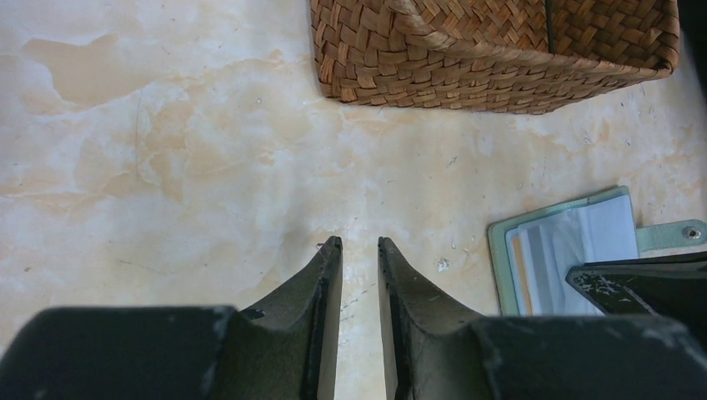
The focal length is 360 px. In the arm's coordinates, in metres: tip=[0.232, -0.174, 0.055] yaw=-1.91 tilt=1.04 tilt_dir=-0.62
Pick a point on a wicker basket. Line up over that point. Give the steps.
Wicker basket: at (474, 54)
Spot straight below the gripper: (324, 245)
Error right in the image ~ 0.031 m
Error up in the image ~ 0.074 m
Image right, in the arm's axes = (cos(yaw), sin(yaw)) = (cos(-1.91), sin(-1.91)) = (-0.333, -0.943)
Image up, in the arm's axes = (-sin(yaw), cos(yaw)) = (0.943, -0.333)
Move = error right * image right + error up * image up = 0.031 * (-0.333, -0.943) + 0.074 * (0.943, -0.333) = (0.059, -0.054) m
New position = tip + move = (0.232, -0.174) + (0.059, -0.054) = (0.291, -0.228) m
Length of the move = sqrt(0.059**2 + (-0.054)**2) = 0.080 m
Lined up before moving (within 0.02 m)? 0.080 >= 0.02, so no
